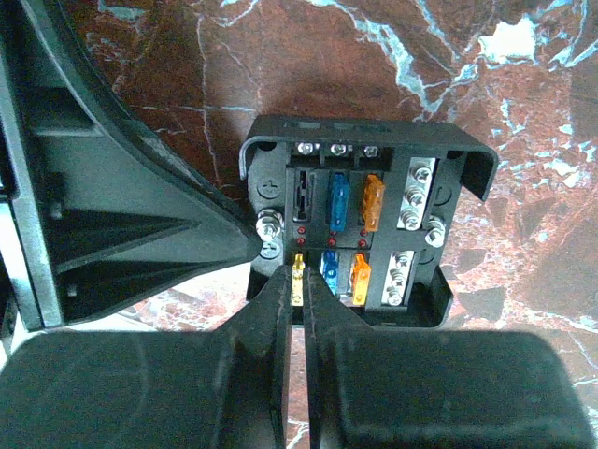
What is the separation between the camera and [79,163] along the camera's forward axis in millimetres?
102

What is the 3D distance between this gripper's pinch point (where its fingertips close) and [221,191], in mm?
47

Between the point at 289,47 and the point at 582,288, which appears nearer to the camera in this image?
the point at 289,47

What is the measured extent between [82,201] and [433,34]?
0.429ft

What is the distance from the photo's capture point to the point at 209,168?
157mm

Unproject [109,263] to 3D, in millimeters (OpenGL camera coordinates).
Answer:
(-66, -12, -125)

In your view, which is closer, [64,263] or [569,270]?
[64,263]

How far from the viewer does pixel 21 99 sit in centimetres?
8.1

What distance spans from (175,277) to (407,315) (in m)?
0.10

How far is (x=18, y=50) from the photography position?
82 millimetres

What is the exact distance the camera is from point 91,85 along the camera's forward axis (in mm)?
88

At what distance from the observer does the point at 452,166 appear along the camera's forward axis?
0.456 feet

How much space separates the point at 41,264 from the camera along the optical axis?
9.8 centimetres

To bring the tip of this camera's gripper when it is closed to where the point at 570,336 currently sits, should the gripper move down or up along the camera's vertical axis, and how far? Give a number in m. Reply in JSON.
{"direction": "down", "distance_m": 0.045}

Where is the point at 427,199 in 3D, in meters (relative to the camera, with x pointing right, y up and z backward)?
(0.048, 0.011, -0.140)

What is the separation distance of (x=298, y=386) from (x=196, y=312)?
8.3 cm

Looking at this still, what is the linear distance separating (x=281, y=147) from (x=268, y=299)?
0.187 feet

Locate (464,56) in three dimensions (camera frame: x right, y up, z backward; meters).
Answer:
(0.061, 0.064, -0.135)

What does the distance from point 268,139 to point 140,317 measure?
13.6 cm

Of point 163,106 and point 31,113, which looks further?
point 163,106

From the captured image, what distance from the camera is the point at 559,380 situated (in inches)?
1.22

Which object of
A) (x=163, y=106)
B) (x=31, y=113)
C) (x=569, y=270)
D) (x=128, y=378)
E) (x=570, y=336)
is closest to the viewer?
(x=128, y=378)

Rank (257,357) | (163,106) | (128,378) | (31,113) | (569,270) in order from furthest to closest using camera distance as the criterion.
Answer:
(569,270), (163,106), (31,113), (257,357), (128,378)

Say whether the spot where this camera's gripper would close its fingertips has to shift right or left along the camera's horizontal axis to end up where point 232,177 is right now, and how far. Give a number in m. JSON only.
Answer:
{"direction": "left", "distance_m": 0.024}

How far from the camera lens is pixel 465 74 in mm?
138

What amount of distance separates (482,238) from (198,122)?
5.52 inches

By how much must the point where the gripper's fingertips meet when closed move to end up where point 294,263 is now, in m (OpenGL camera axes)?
(0.003, 0.003, -0.004)
